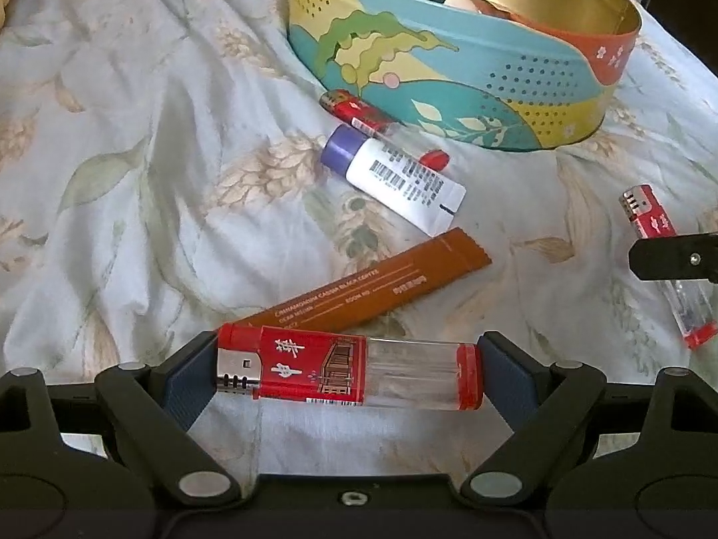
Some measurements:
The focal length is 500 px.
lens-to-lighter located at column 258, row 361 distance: 5 inches
